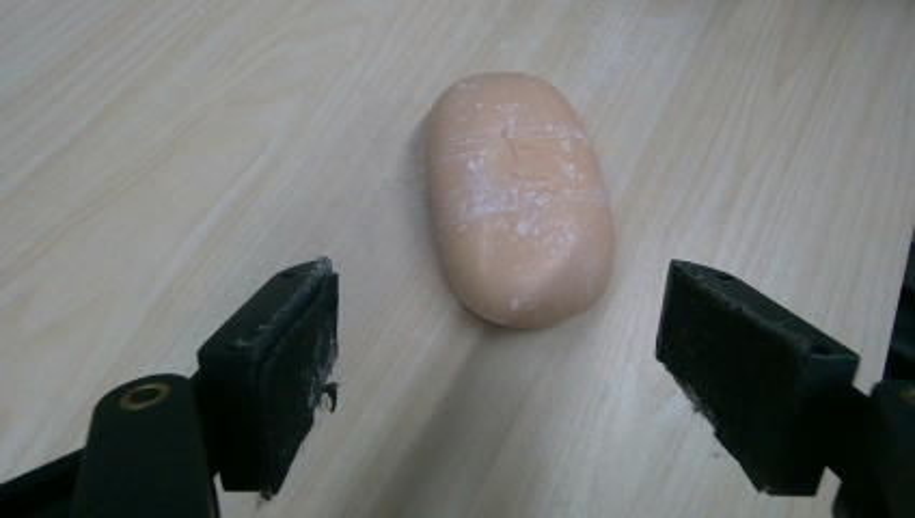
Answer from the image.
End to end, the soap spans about 0.09 m.
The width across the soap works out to 0.06 m.
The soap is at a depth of 0.14 m.
